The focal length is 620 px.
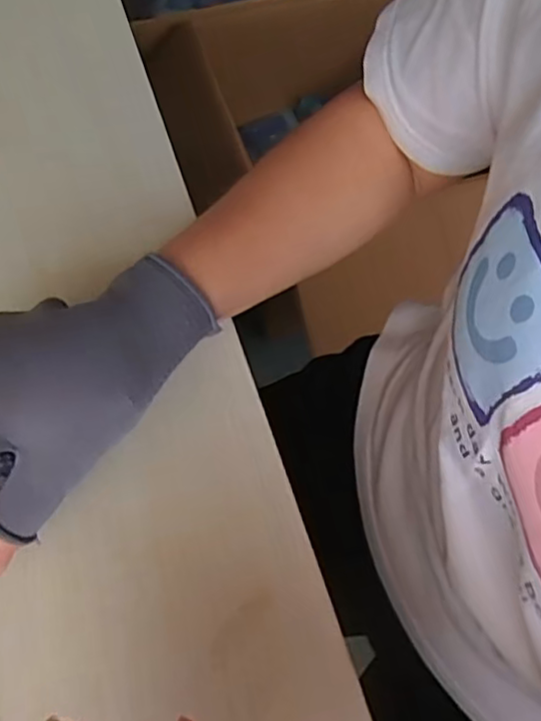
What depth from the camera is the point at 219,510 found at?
30.4cm

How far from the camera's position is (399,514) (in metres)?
0.39

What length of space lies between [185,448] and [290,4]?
3.314 feet

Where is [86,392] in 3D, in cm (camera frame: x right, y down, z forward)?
(-7.2, 1.1, 24.9)

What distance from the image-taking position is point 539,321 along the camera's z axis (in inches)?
8.11

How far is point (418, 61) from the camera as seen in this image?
11.72 inches

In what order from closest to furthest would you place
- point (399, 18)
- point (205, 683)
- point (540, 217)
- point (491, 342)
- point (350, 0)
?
point (540, 217) < point (491, 342) < point (205, 683) < point (399, 18) < point (350, 0)

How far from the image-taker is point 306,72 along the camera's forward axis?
116.1 cm

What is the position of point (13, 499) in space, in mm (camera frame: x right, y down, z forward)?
(-101, 52, 256)

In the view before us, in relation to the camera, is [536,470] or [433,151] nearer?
[536,470]

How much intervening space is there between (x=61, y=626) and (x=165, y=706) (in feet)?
0.18

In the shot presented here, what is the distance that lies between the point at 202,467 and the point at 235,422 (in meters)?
0.03

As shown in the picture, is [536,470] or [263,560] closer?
[536,470]

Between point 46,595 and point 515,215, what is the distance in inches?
9.69

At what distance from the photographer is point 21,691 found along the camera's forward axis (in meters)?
0.27

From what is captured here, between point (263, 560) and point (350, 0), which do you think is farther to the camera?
point (350, 0)

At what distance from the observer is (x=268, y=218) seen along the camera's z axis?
0.986 ft

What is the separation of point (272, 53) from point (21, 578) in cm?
105.0

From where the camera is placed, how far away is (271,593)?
287 millimetres

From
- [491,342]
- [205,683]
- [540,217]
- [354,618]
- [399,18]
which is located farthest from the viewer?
[354,618]

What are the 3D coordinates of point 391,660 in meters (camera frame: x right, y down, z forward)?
(0.095, 0.227, 0.526)

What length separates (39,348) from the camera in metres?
0.25

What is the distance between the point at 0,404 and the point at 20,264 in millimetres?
144
